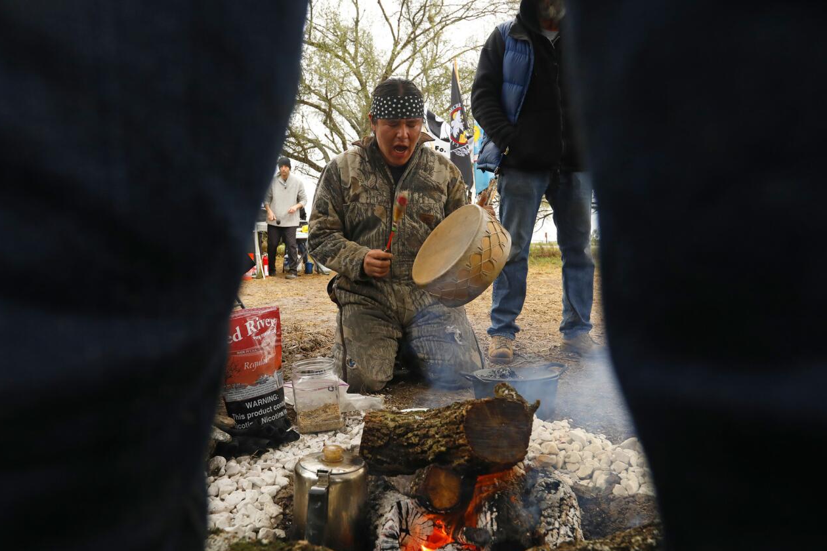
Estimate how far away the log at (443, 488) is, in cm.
180.3
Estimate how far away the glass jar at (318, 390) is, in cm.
273.6
